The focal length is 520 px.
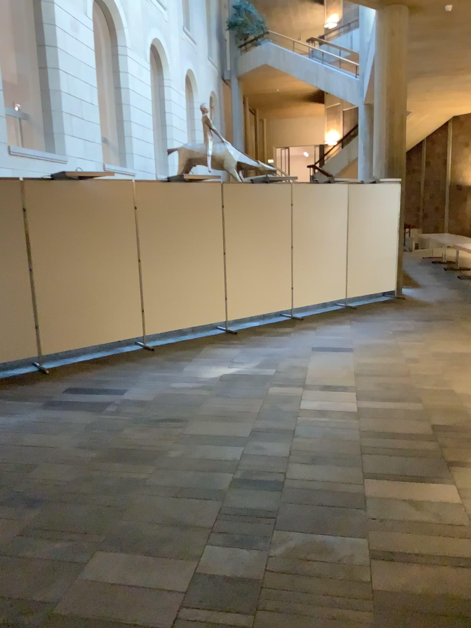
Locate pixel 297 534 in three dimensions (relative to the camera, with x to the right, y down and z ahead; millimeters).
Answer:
(303, 1107, 2533)

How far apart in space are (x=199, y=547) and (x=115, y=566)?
15.3 inches

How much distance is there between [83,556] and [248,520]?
2.67 feet

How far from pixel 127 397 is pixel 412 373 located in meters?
2.64

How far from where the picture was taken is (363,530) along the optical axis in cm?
256

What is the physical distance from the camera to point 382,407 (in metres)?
4.11

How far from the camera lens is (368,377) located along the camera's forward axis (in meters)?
4.82

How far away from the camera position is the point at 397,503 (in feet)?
9.10

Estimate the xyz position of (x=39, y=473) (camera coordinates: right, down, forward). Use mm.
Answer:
(-1201, 1024, 3205)

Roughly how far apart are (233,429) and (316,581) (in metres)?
1.65

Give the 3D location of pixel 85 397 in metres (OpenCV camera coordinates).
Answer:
(-1.28, 0.78, 4.50)

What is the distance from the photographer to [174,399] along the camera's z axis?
4.42m

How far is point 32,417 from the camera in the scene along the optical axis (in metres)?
4.09

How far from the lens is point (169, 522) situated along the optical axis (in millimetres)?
2664

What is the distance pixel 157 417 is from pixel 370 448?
5.34 ft

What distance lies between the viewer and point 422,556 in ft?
7.68

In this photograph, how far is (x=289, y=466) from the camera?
3215 millimetres
